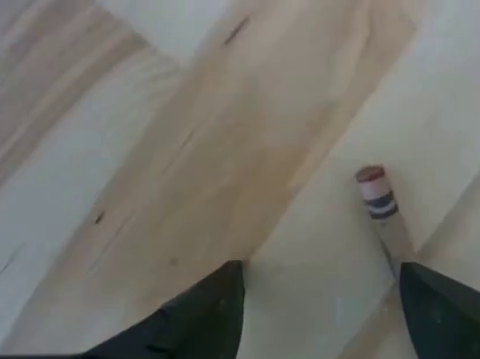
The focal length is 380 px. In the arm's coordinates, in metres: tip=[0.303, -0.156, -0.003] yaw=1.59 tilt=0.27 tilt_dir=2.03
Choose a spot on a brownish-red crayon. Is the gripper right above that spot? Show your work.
Brownish-red crayon: pixel (378, 203)
Spot straight below the gripper: (318, 269)
Offset right in the picture ≈ 0.016 m
Offset up in the picture ≈ 0.021 m
Picture right, in the arm's axes = (cos(yaw), sin(yaw)) = (cos(1.59), sin(1.59)) = (-0.019, 1.000)
Picture up, in the arm's axes = (-sin(yaw), cos(yaw)) = (-1.000, -0.019)
Move = offset right · picture right + offset up · picture up = 0.016 · (-0.019, 1.000) + 0.021 · (-1.000, -0.019) = (-0.021, 0.016) m
Target = tip + move = (0.303, -0.156) + (-0.021, 0.016) = (0.282, -0.140) m
Length of the move = √((-0.021)² + 0.016²) = 0.026 m
Lined up (within 0.02 m)? 0.026 ≥ 0.02, so no
